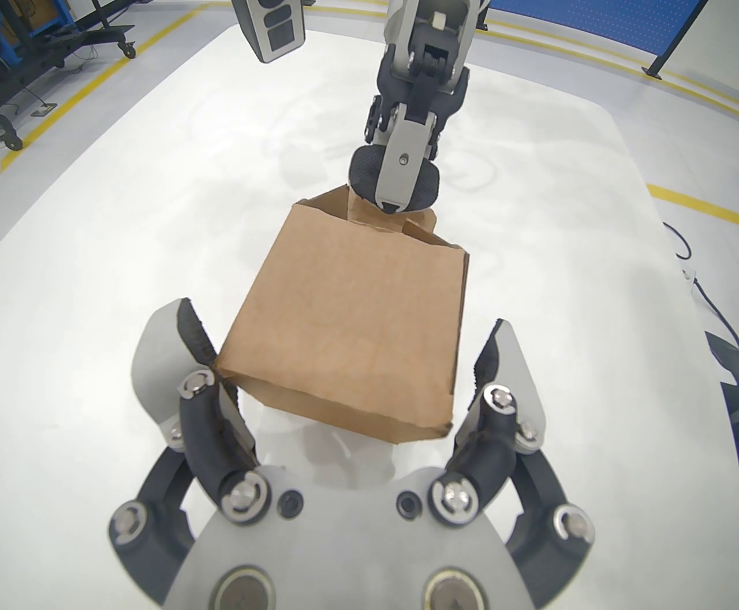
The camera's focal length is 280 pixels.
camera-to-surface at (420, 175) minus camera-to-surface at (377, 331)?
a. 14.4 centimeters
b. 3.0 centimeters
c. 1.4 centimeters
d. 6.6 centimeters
d
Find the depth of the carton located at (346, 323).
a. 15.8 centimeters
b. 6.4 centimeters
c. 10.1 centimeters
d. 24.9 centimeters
c
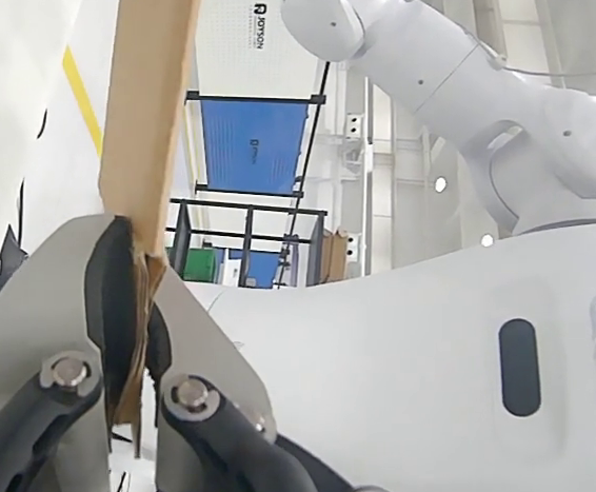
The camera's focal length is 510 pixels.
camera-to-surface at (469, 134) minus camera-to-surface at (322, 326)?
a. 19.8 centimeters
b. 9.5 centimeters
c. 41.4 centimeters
b
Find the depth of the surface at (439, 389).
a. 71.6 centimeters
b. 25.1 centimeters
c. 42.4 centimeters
c
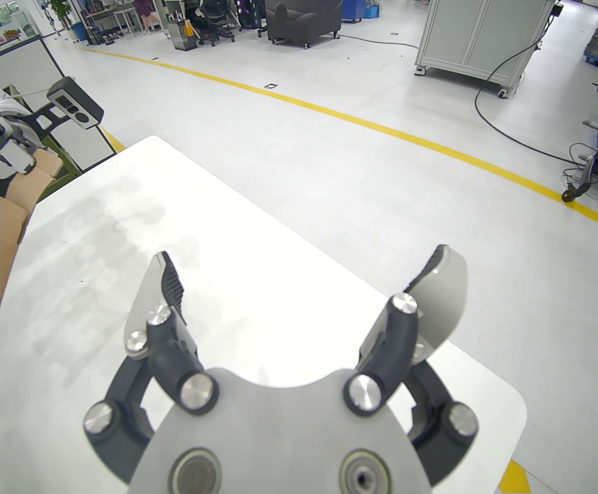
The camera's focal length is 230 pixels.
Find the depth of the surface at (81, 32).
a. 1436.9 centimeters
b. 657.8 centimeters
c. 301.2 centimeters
c
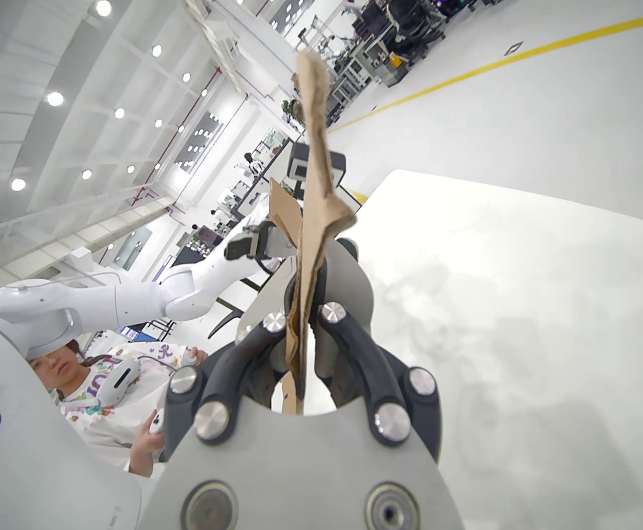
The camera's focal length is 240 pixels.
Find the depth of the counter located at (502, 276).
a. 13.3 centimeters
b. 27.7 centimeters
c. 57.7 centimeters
b
